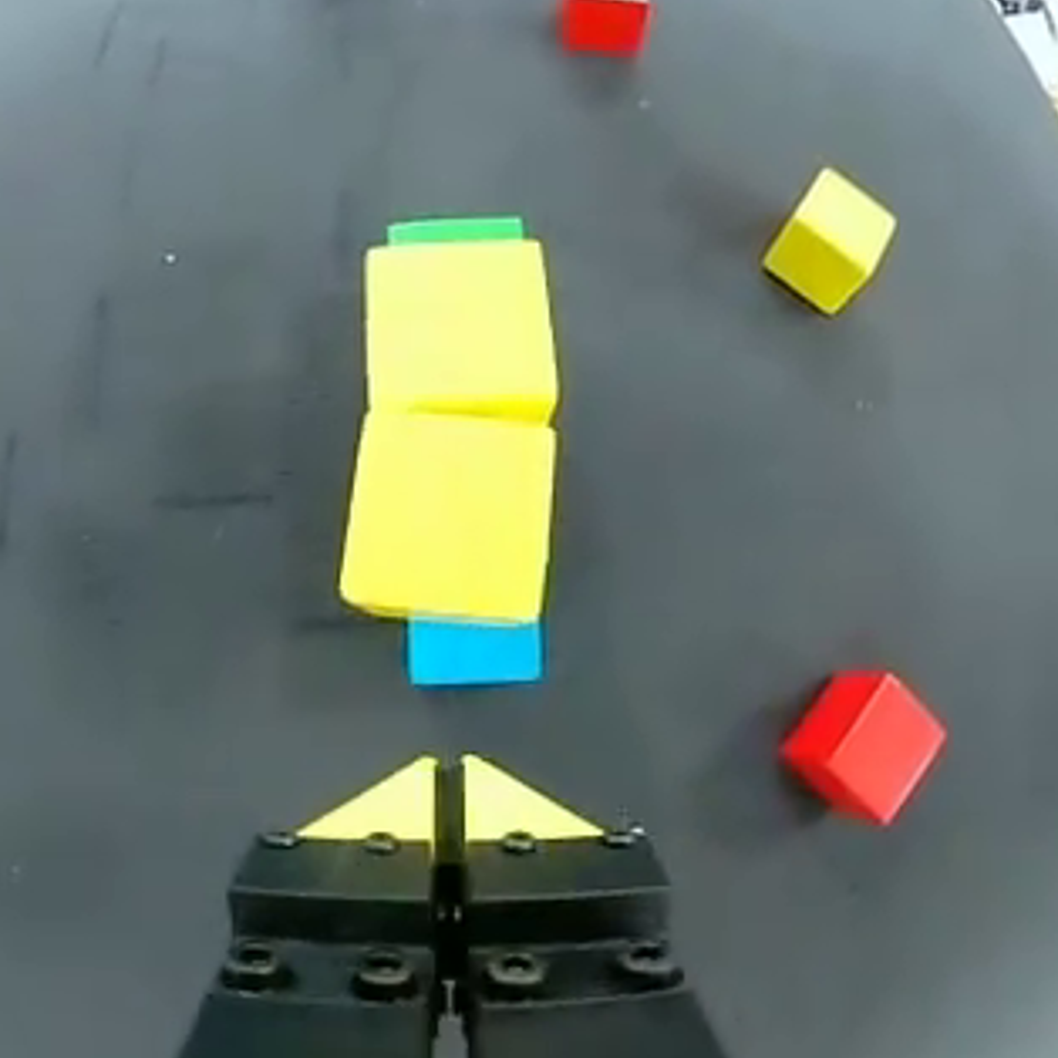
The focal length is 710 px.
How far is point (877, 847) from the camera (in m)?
0.172
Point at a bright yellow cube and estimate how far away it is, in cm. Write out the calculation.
Pixel: (456, 315)
Opposite edges: (365, 331), (550, 331)
Size in the image = 550 - 365 = 185 px
Real size ≈ 3.1 cm
Distance from the camera = focal length · real size / size in the image = 710 · 3.1 / 185 = 11.9 cm
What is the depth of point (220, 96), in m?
0.238
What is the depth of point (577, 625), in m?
0.191
